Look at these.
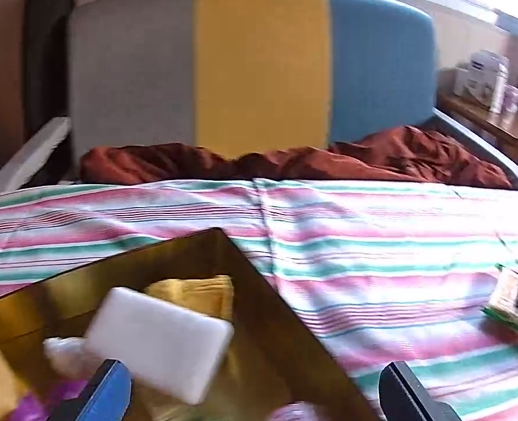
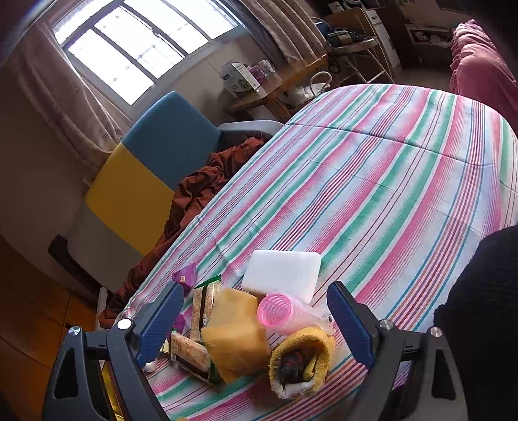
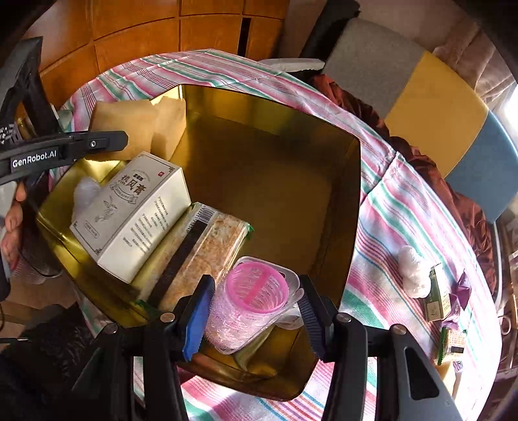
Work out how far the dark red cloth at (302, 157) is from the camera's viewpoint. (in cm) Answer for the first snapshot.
55.1 centimeters.
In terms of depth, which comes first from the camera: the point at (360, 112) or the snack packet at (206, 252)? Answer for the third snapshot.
The snack packet at (206, 252).
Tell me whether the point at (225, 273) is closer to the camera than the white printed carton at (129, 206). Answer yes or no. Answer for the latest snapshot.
No.
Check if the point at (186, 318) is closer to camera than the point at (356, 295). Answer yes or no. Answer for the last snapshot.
Yes.
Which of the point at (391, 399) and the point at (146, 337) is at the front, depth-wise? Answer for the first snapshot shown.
The point at (391, 399).
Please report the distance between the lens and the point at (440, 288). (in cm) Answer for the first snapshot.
35.0 centimeters.
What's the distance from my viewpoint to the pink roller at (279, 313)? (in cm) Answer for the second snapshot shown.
15.0 centimeters.
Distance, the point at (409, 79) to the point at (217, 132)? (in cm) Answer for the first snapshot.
62.0 centimeters.
